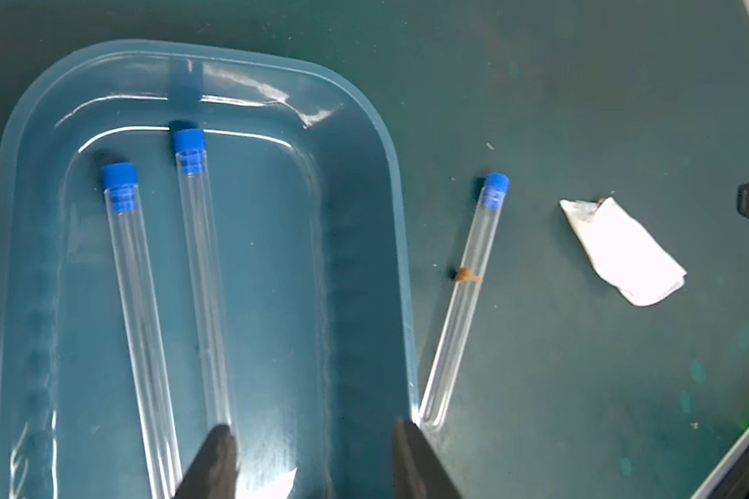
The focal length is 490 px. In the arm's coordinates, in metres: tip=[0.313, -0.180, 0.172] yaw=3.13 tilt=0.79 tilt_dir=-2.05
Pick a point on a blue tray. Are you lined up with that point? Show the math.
Blue tray: pixel (287, 251)
Going straight down, the gripper lands at: (177, 362)
Offset right in the picture ≈ 0.055 m
Offset up in the picture ≈ 0.052 m
Picture right, in the arm's axes = (cos(yaw), sin(yaw)) = (cos(3.13), sin(3.13)) = (-1.000, 0.012)
Picture up, in the arm's axes = (-sin(yaw), cos(yaw)) = (-0.012, -1.000)
Move = offset right * picture right + offset up * picture up = 0.055 * (-1.000, 0.012) + 0.052 * (-0.012, -1.000) = (-0.056, -0.051) m
New position = tip + move = (0.313, -0.180) + (-0.056, -0.051) = (0.257, -0.231) m
Length of the move = sqrt((-0.056)^2 + (-0.051)^2) = 0.076 m
Lined up (within 0.02 m)? 0.076 >= 0.02, so no
